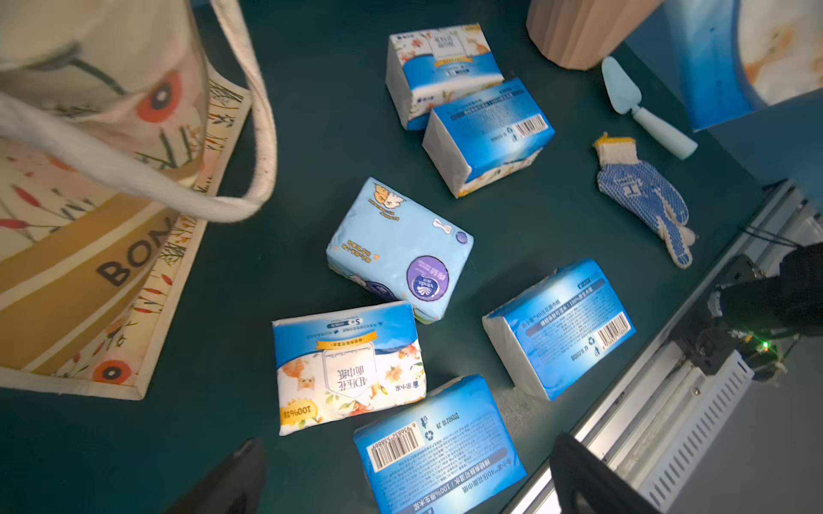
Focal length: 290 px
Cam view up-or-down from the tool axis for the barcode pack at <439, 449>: down
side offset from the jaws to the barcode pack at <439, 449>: right 1.1 inches
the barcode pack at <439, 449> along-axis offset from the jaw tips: 3.6 inches
